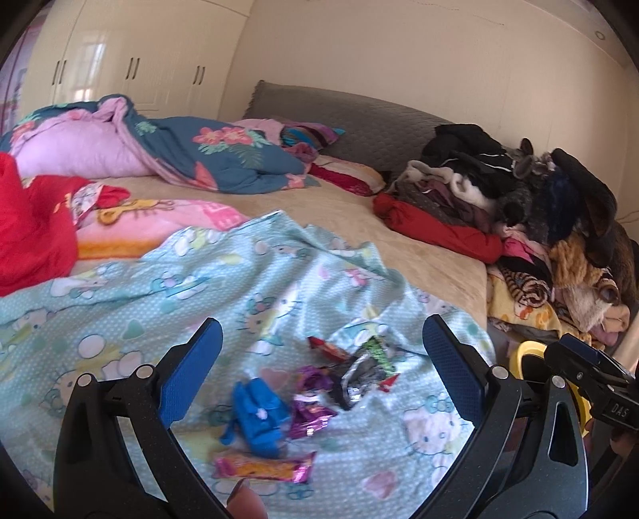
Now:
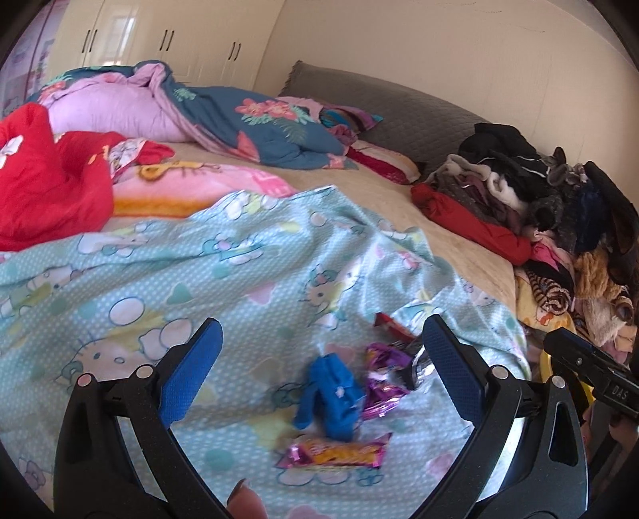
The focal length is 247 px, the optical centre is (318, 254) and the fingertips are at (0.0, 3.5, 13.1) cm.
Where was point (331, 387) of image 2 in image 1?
[245, 409]
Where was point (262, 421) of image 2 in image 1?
[194, 437]
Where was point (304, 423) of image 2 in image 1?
[227, 440]
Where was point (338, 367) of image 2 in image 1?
[259, 391]
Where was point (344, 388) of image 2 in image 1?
[267, 410]
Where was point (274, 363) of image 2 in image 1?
[209, 387]
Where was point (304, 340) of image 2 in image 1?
[235, 367]
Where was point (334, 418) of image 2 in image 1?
[247, 436]
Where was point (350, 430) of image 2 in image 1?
[273, 448]
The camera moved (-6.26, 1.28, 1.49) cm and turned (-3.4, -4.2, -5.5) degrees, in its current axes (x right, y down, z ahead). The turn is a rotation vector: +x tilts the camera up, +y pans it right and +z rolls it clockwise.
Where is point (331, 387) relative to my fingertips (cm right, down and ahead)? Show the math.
In image 1: (245, 409)
Lens distortion: too large to triangulate
Estimated depth: about 15.8 cm
Right of the camera: about 0.9 cm
Down from the camera: about 9.5 cm
Offset = (right, down, depth) - fingertips = (0.9, 9.5, 15.8) - (0.0, 3.5, 13.1) = (0.9, 6.0, 2.7) cm
Between the fingers? no
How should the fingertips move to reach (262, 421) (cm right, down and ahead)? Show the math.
In image 1: (194, 437)
Lens distortion: too large to triangulate
Estimated depth: about 14.0 cm
Right of the camera: about -4.0 cm
Down from the camera: about 11.8 cm
Offset = (right, down, depth) - fingertips = (-4.0, 11.8, 14.0) - (0.0, 3.5, 13.1) = (-4.0, 8.3, 0.9) cm
Between the fingers? no
